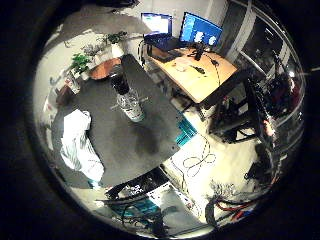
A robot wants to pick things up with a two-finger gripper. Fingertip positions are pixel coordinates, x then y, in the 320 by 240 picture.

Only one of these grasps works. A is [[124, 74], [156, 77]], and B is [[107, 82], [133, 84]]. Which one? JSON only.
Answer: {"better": "B", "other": "finger_hits_object"}

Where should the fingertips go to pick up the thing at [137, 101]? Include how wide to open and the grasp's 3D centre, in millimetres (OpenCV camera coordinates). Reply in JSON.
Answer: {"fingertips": [[108, 87], [131, 76]], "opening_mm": 58, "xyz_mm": [-113, -44, 147]}

